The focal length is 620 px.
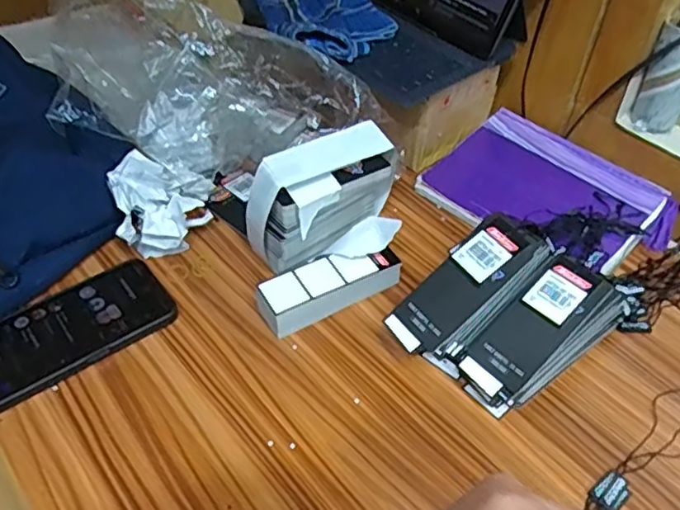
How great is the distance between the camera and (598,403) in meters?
0.48

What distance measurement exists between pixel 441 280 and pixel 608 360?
156 millimetres

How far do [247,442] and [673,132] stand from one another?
499 millimetres

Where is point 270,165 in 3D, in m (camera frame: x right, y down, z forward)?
(-0.057, -0.073, 0.507)

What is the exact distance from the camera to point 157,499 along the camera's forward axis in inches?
16.53

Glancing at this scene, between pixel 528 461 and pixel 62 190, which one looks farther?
pixel 62 190

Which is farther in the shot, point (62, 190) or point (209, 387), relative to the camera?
point (62, 190)

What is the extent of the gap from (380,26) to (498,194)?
0.22 meters

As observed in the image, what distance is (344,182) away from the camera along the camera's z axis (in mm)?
538

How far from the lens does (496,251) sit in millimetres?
484

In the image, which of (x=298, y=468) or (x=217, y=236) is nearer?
(x=298, y=468)

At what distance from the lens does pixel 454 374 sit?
502 millimetres

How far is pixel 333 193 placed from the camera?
1.744 ft

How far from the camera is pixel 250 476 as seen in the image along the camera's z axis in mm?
432

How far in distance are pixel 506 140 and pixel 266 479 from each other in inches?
17.31

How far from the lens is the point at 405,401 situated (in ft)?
1.58

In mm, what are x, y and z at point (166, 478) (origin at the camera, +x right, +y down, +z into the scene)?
(-120, 154, 431)

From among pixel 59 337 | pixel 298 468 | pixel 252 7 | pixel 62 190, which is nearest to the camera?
pixel 298 468

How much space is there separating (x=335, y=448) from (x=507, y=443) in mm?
128

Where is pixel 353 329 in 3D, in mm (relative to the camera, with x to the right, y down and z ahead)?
(12, 63, 529)

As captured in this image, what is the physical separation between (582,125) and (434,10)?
0.20 meters

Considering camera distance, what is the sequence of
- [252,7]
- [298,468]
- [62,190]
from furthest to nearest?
[252,7] > [62,190] > [298,468]

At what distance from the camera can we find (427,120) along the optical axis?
0.63 metres
